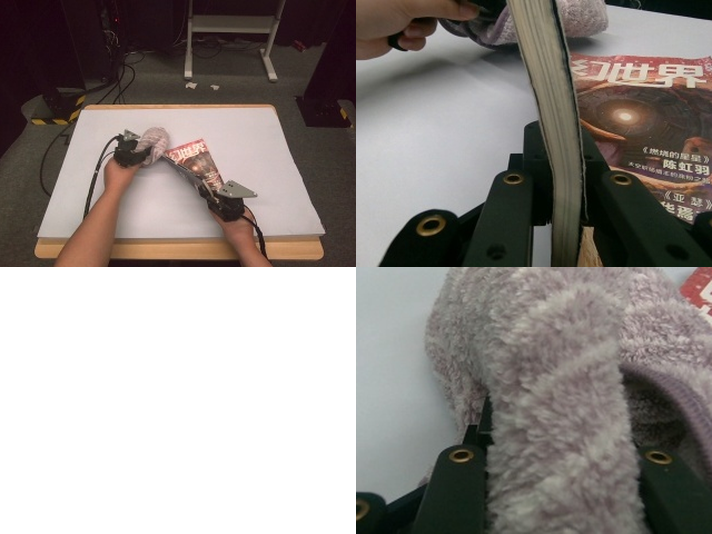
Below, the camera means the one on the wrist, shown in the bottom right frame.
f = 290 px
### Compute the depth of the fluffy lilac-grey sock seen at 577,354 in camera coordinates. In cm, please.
approx. 7.2 cm

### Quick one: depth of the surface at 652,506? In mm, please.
approx. 65 mm

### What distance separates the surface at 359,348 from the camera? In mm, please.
approx. 161 mm

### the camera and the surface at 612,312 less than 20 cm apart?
yes

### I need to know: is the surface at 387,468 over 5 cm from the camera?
yes

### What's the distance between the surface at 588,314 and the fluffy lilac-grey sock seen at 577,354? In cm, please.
approx. 1.3 cm

